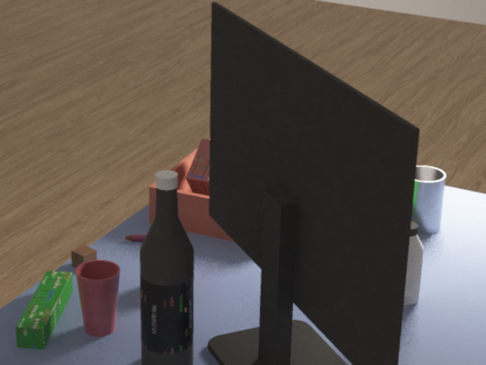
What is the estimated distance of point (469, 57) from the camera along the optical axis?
575.0 cm

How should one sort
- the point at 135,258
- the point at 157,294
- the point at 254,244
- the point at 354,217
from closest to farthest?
the point at 354,217
the point at 157,294
the point at 254,244
the point at 135,258

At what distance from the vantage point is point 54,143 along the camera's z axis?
4.540 m

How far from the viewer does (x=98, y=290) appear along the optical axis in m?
1.684

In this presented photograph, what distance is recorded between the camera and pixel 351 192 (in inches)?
54.24

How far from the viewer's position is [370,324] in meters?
1.380

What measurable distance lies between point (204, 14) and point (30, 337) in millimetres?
4858

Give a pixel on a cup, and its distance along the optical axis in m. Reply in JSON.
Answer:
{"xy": [98, 296], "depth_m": 1.688}

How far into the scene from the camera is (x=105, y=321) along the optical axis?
5.623 feet

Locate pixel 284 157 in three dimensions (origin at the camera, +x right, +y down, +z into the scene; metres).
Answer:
(0.056, -0.035, 1.541)

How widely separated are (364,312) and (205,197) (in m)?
0.682

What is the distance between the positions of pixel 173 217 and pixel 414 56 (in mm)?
4350

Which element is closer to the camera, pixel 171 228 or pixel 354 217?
pixel 354 217

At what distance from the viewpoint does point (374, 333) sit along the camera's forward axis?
4.508ft

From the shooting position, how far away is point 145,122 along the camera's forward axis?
477.8 centimetres

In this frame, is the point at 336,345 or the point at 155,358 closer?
the point at 336,345

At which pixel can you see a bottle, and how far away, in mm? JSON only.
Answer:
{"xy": [166, 282], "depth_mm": 1565}

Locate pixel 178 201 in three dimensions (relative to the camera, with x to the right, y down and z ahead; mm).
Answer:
(-116, 34, 2048)

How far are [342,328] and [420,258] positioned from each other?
1.306ft
